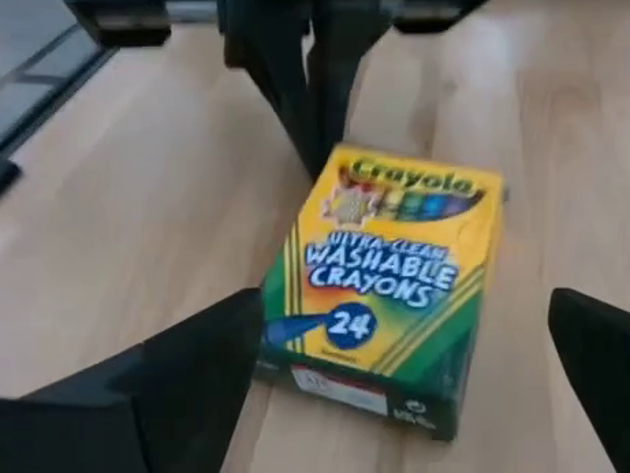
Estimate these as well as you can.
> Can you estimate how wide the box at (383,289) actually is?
2.8 inches
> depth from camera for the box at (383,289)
5.7 inches
